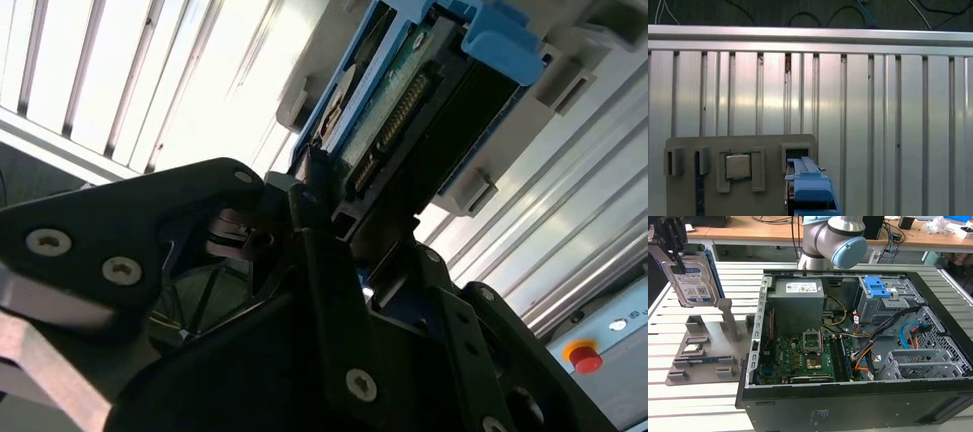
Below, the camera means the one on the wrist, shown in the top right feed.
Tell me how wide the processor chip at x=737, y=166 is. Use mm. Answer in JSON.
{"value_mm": 33}

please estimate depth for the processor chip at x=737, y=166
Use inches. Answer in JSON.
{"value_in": 13.7}

